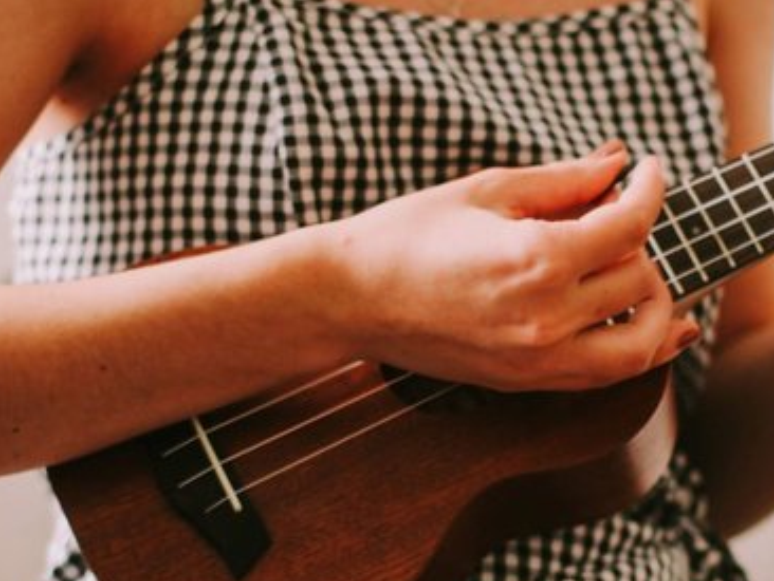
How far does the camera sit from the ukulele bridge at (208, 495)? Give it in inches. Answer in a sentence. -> The estimated depth of the ukulele bridge at (208, 495) from the camera is 29.7 inches.
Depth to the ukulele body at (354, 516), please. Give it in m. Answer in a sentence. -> Relative to the camera, the ukulele body at (354, 516) sits at a depth of 0.757 meters.
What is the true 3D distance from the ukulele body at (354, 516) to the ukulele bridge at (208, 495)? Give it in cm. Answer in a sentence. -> The vector from the ukulele body at (354, 516) to the ukulele bridge at (208, 495) has a length of 5.7 centimeters.
